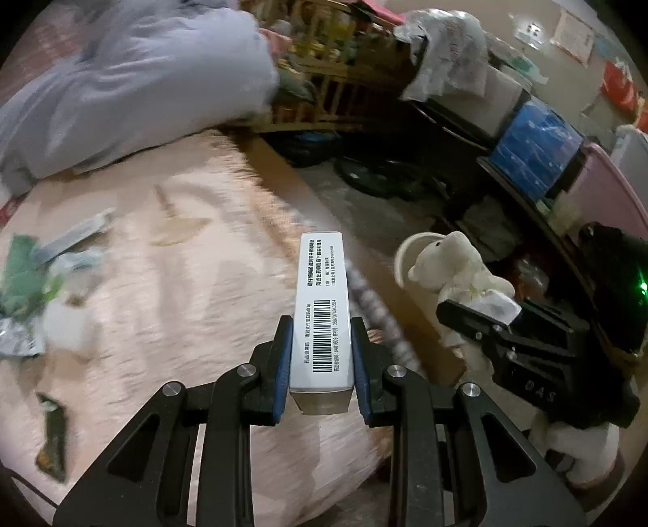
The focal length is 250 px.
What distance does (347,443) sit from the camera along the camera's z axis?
5.80 inches

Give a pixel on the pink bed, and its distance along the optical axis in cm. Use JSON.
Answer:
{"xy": [182, 283], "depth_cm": 19.7}

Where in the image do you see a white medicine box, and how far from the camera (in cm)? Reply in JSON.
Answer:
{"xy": [322, 308], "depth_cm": 11.0}

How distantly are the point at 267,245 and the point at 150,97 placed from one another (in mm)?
240

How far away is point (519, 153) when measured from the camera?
25.22 inches

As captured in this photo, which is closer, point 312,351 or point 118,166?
point 312,351

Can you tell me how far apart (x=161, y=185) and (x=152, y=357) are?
206mm

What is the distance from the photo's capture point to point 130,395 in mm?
131

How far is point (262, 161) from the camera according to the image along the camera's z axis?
0.338 metres

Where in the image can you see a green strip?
(52, 438)

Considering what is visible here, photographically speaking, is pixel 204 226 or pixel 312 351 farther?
pixel 204 226

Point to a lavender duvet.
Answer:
[142, 80]

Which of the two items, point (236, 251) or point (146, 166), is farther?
point (146, 166)

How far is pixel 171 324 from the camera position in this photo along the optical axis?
172 mm

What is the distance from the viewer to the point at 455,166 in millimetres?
1081

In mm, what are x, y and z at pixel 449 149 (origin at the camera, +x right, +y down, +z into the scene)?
(651, -579, 1045)

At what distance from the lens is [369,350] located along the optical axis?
8.7 centimetres

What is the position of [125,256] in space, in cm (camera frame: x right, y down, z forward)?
(-20.5, -0.9, 20.4)

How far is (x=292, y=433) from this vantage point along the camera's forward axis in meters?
0.144

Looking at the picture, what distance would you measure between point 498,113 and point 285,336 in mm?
1239

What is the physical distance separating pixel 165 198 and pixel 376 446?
1.075ft
